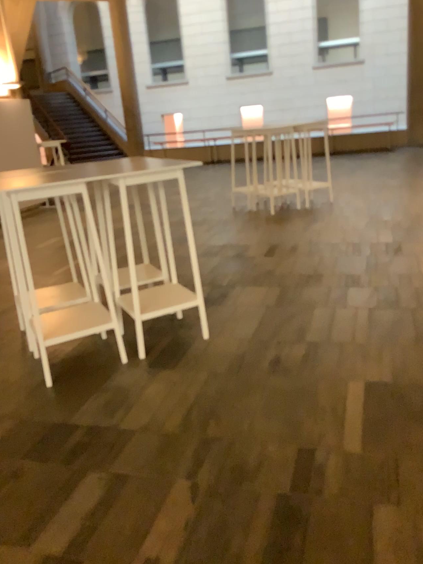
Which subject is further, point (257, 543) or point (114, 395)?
point (114, 395)

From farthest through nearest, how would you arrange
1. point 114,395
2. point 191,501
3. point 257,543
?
point 114,395 → point 191,501 → point 257,543

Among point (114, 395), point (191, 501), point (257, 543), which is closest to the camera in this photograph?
point (257, 543)

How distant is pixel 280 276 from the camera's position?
15.3 feet

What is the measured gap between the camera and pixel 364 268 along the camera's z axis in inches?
182

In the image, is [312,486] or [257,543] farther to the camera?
[312,486]

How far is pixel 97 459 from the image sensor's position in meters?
2.40

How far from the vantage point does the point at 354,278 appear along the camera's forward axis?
14.5 feet

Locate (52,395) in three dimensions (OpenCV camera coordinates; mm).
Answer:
(-898, 639, 2985)

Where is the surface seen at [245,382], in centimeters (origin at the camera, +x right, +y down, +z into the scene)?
(19, 56, 294)

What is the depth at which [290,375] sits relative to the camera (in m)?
2.97

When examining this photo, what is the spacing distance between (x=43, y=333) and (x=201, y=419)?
44.4 inches

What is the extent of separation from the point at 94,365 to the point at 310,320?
4.89 feet

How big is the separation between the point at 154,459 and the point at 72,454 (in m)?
0.40

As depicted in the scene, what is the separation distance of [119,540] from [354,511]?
869mm

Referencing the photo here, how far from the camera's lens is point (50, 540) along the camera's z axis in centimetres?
196

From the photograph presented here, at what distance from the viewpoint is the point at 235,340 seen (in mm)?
3476

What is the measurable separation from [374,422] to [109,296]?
72.5 inches

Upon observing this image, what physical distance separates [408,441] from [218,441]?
0.85 meters

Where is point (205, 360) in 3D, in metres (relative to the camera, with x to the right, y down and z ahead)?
(-0.03, 0.48, 3.23)

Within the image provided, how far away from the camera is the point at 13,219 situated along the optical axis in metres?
3.26

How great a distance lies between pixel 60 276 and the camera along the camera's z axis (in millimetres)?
4417

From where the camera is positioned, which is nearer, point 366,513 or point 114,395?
point 366,513
